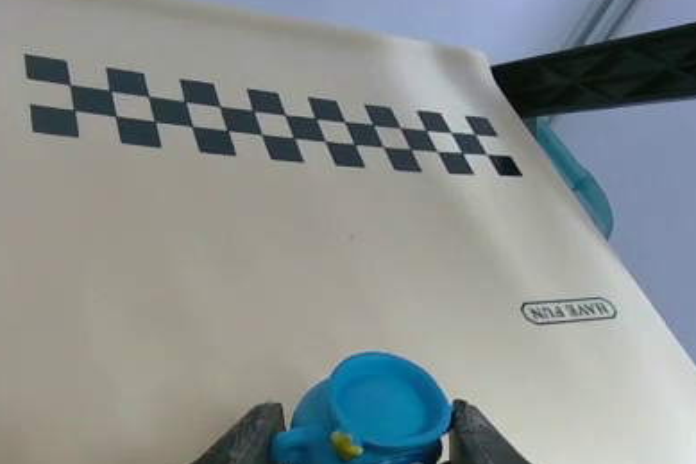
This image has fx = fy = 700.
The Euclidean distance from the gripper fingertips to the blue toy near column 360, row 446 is 0.03 meters.
